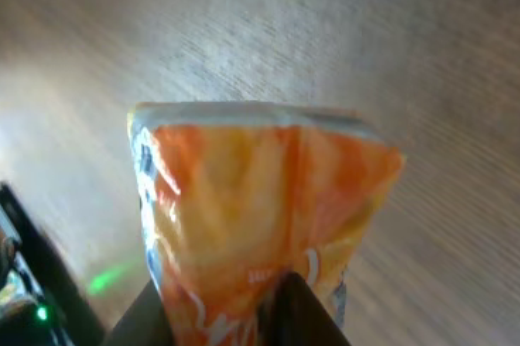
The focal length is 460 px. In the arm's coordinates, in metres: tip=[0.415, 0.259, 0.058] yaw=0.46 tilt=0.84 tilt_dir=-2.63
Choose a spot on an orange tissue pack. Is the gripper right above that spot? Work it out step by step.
Orange tissue pack: at (269, 177)
Where the gripper would land: (396, 178)
Error right in the picture ≈ 0.006 m (measured parallel to the ground, though from here the point appears left of the landing spot)
Error up in the picture ≈ 0.030 m
Picture right, in the arm's axes = (cos(yaw), sin(yaw)) = (cos(0.46), sin(0.46)) = (0.896, 0.444)
Picture up, in the arm's axes = (-sin(yaw), cos(yaw)) = (-0.444, 0.896)
Move = error right × picture right + error up × picture up = 0.006 × (0.896, 0.444) + 0.030 × (-0.444, 0.896) = (-0.008, 0.030) m
Goal = tip + move = (0.415, 0.259) + (-0.008, 0.030) = (0.407, 0.289) m
Length of the move = √((-0.008)² + 0.030²) = 0.031 m
Lined up (within 0.02 m)? 0.031 ≥ 0.02, so no
